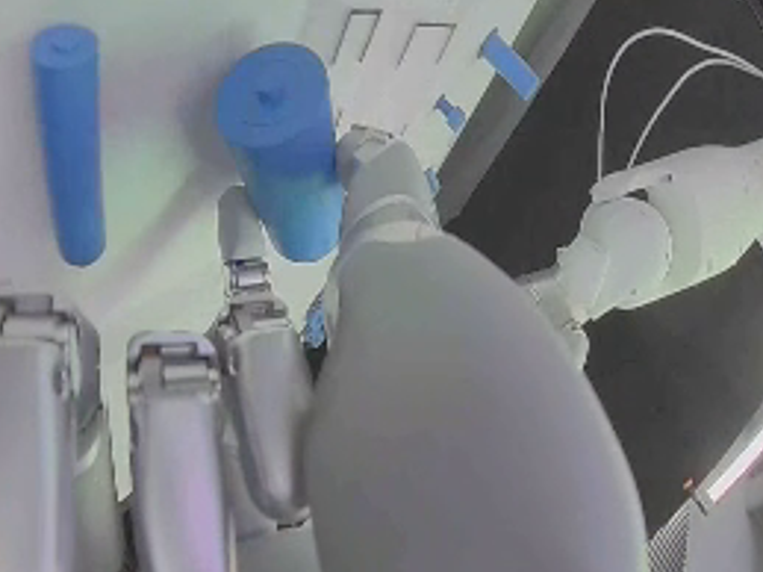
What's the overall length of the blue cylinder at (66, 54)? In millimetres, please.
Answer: 48mm
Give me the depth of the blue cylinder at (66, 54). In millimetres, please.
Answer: 61mm
